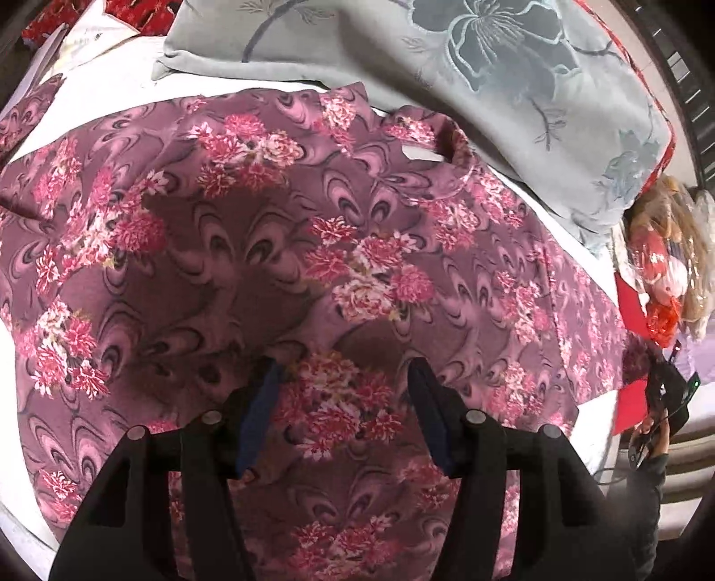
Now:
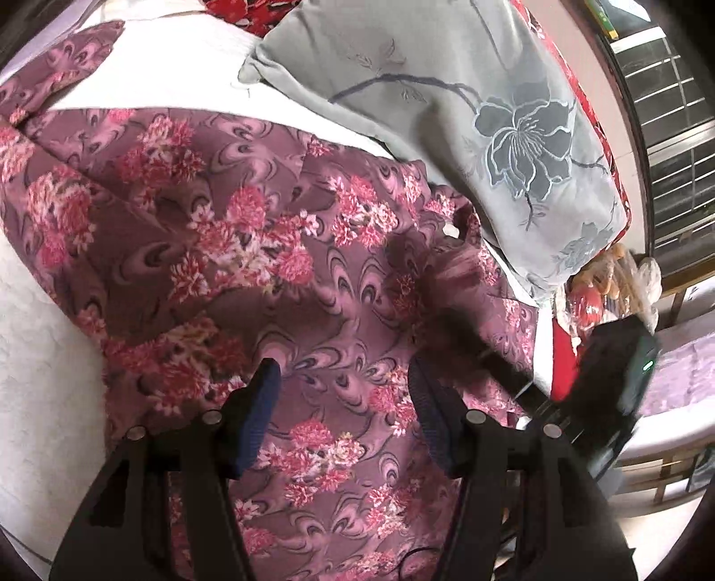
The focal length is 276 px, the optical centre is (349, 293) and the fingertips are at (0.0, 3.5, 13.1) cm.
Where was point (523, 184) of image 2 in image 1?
[519, 83]
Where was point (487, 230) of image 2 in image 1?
[492, 155]
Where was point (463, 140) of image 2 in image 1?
[402, 40]
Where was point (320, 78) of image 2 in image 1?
[224, 43]
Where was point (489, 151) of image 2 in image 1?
[451, 48]
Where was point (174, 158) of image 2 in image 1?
[66, 169]
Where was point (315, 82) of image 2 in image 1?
[222, 50]
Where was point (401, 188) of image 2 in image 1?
[319, 113]
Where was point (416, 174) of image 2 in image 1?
[348, 95]
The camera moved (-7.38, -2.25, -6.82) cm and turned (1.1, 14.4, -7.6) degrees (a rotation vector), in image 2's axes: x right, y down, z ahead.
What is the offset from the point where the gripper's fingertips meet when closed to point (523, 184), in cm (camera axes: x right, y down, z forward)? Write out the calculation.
Same point in image 1: (519, 83)
Lens distortion: too large to triangulate
Estimated depth ≈ 22.2 cm
Right of the camera ≈ 17.7 cm
Down from the camera ≈ -11.1 cm
Offset = (right, down, depth) − fingertips = (17.7, -11.1, 22.2) − (0.0, 3.5, 13.1) = (17.7, -14.6, 9.1) cm
Would closing now pinch that exact spot? no
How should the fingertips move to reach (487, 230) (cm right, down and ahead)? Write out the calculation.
Same point in image 1: (492, 155)
Lens distortion: too large to triangulate
Estimated depth ≈ 27.5 cm
Right of the camera ≈ 15.5 cm
Down from the camera ≈ -7.1 cm
Offset = (right, down, depth) − fingertips = (15.5, -7.1, 27.5) − (0.0, 3.5, 13.1) = (15.5, -10.6, 14.4) cm
Would closing now pinch that exact spot? no
